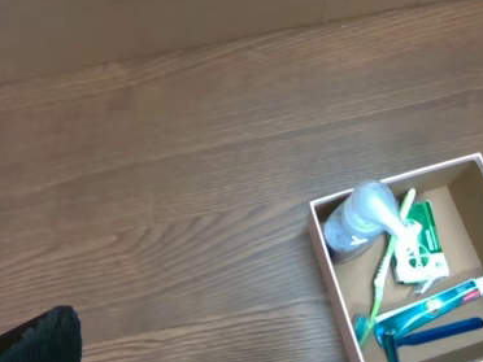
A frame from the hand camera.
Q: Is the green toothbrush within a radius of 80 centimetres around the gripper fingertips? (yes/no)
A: Yes.
